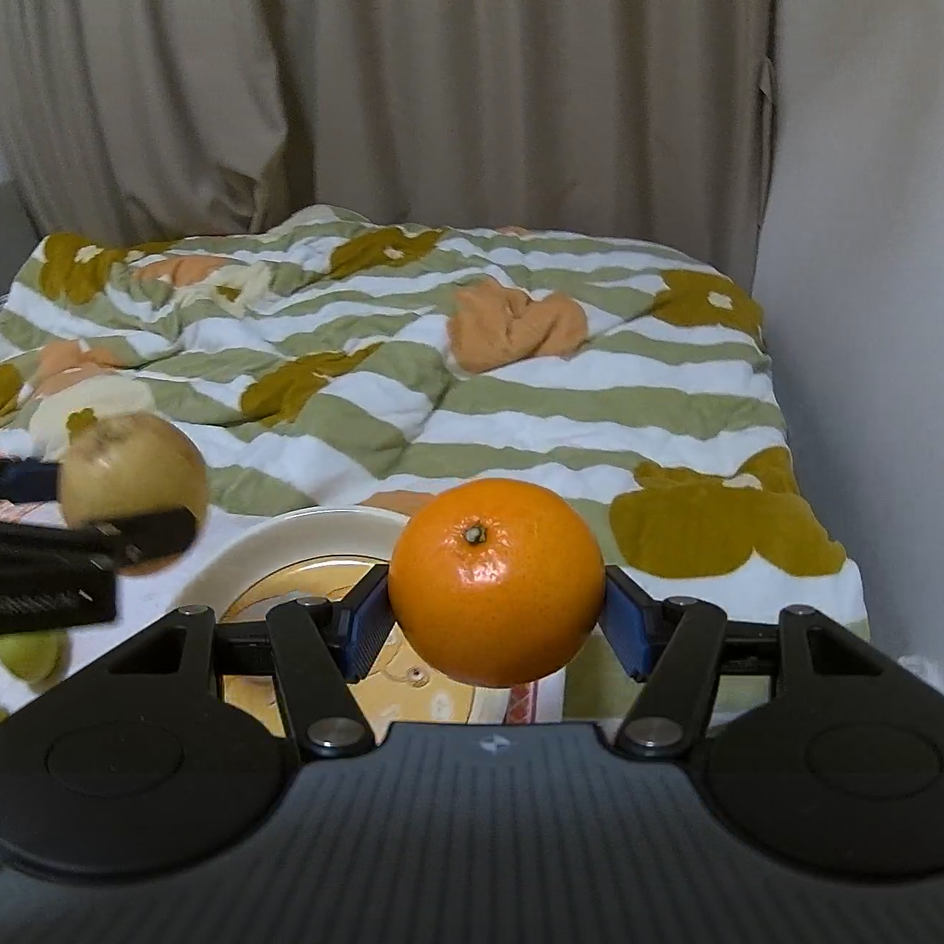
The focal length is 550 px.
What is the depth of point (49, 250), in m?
0.88
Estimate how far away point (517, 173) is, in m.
1.17
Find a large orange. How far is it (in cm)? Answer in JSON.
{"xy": [494, 571], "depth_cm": 11.4}
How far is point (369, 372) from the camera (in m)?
0.72
